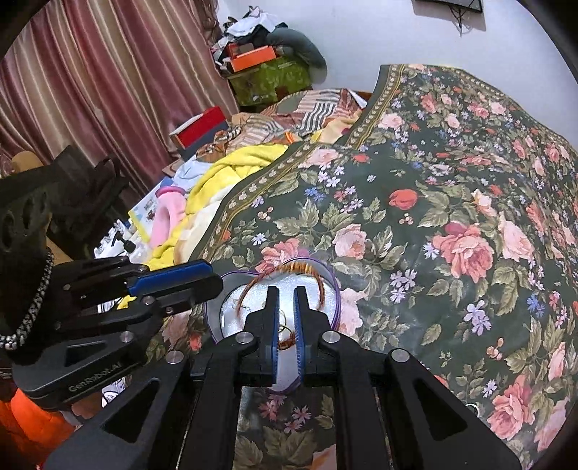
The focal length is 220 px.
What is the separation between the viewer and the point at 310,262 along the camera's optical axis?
0.168 meters

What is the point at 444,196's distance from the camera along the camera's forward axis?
0.554 ft

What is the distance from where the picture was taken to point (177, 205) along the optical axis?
1.740ft

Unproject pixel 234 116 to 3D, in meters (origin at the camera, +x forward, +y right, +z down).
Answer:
(0.852, -0.203, -0.530)

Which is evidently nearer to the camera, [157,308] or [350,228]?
[157,308]

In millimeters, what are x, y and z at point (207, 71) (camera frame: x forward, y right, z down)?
(1233, -542, -1229)

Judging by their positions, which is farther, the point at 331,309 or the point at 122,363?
the point at 331,309

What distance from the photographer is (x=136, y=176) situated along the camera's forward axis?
133.5cm

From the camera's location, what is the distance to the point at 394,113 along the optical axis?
37.1cm

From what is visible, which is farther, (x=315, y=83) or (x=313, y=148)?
(x=315, y=83)

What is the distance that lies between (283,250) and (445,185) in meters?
0.186

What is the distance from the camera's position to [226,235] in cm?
25.2

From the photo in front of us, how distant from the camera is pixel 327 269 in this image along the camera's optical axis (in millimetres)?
156

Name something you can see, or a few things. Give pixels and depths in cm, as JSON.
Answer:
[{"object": "yellow blanket", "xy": [238, 163], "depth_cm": 41.0}, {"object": "purple heart-shaped box", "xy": [334, 290], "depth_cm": 15.2}, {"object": "dark green floral bedspread", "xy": [451, 217], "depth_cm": 15.7}]

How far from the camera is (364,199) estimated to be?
21.4cm

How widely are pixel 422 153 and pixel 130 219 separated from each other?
0.949 metres

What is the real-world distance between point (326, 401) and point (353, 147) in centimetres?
40.9

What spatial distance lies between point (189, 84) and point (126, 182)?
84.7 cm
